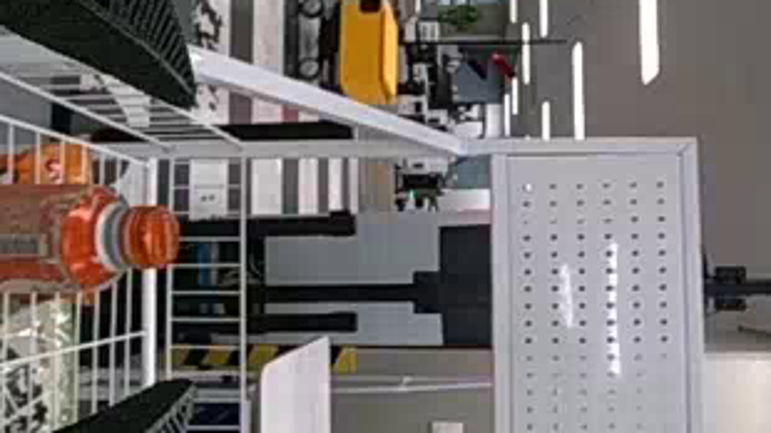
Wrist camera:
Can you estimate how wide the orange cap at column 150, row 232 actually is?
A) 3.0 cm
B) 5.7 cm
A
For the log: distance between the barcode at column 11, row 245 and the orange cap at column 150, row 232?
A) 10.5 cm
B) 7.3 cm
B
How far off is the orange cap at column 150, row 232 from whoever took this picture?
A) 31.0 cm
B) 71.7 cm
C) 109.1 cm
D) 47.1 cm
A
